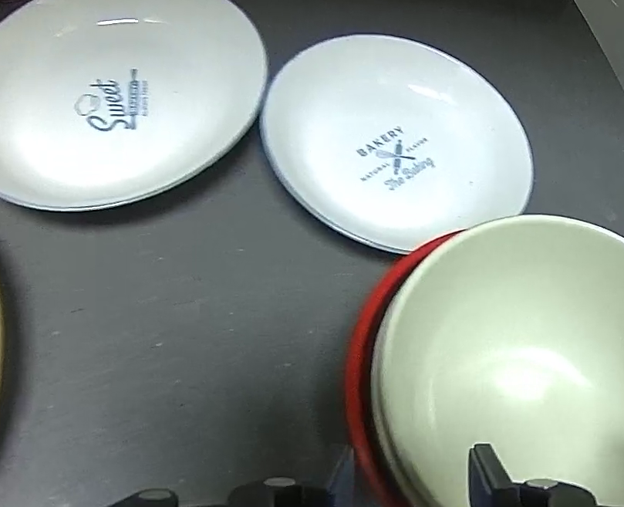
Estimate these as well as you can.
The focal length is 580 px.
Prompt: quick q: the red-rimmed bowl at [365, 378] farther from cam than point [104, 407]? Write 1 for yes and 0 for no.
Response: 0

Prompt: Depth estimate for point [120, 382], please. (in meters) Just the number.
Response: 0.278

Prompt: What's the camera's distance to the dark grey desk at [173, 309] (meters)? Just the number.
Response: 0.301

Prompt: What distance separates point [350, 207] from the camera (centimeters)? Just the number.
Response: 33.9

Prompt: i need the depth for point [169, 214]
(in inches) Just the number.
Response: 12.9

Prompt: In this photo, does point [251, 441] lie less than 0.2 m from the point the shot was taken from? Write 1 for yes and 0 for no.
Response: 0

